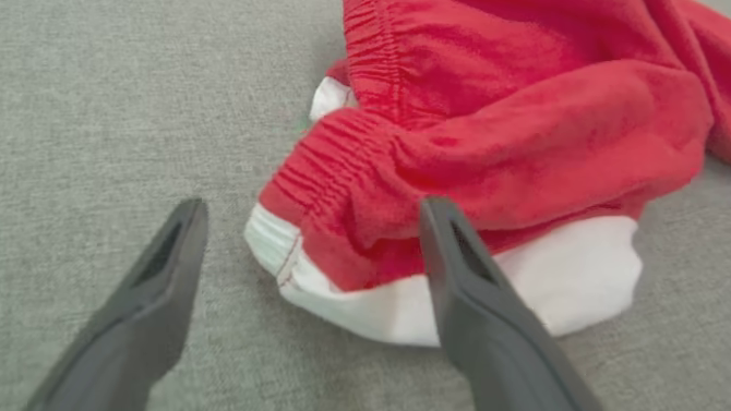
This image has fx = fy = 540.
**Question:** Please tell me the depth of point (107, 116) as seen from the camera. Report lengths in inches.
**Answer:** It's about 6 inches away.

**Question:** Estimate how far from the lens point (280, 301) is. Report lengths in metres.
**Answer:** Roughly 0.14 metres from the viewpoint.

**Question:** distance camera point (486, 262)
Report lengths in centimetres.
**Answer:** Looks like 9 centimetres.

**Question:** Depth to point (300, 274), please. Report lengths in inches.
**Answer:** It's about 5 inches away.

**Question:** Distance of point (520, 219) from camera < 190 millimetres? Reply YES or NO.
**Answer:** YES

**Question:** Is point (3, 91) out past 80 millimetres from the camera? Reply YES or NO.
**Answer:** YES

